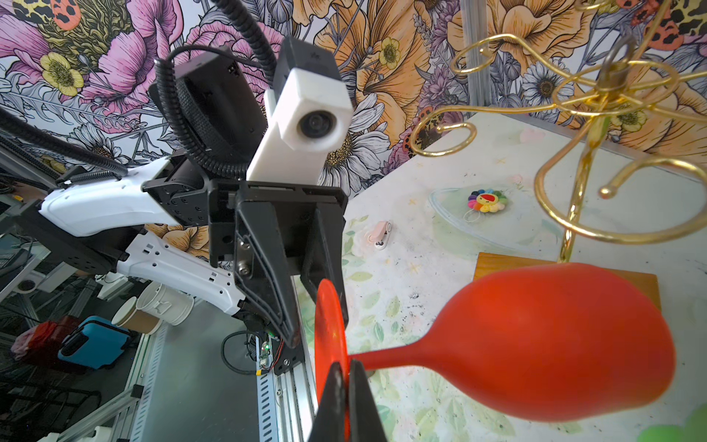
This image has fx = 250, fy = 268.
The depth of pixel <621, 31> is 16.2 inches.
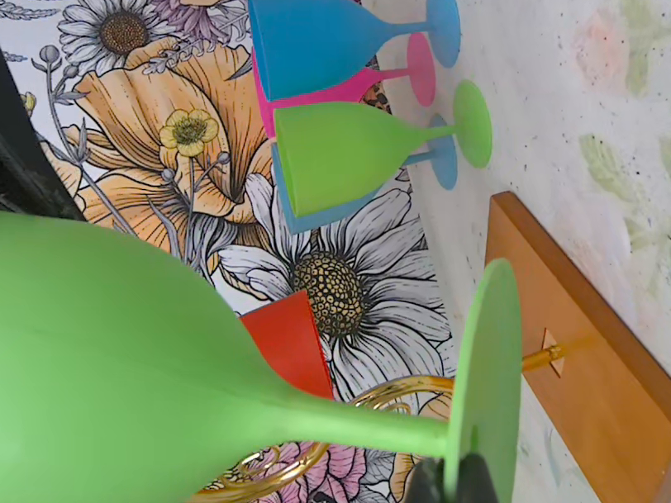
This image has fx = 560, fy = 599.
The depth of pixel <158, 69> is 29.1 inches.
